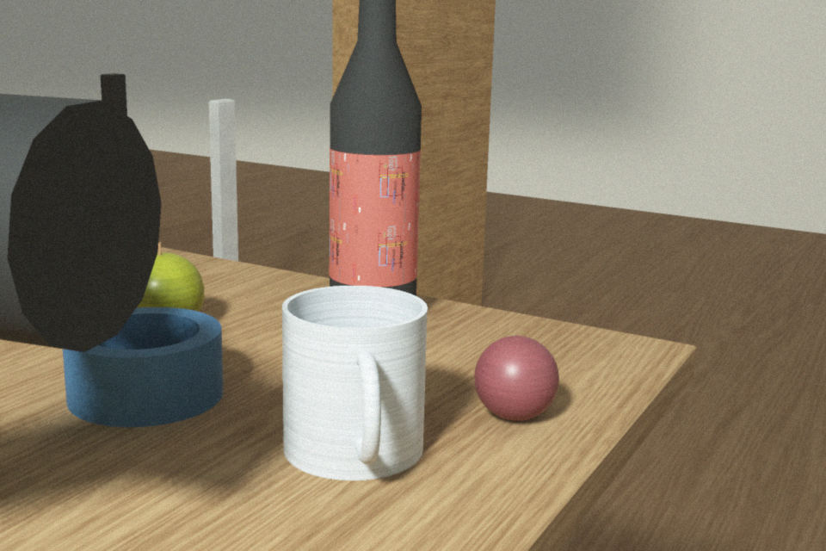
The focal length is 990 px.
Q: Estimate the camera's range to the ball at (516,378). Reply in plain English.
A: It's 63.3 cm away.
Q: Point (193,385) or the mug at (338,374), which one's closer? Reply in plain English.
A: The mug at (338,374) is nearer.
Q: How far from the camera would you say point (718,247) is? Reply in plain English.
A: Close to 432.7 cm.
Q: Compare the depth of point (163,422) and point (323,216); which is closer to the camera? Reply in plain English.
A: That's point (163,422).
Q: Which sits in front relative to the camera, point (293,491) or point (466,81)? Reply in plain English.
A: point (293,491)
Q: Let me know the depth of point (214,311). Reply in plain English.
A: Estimated at 87.4 cm.
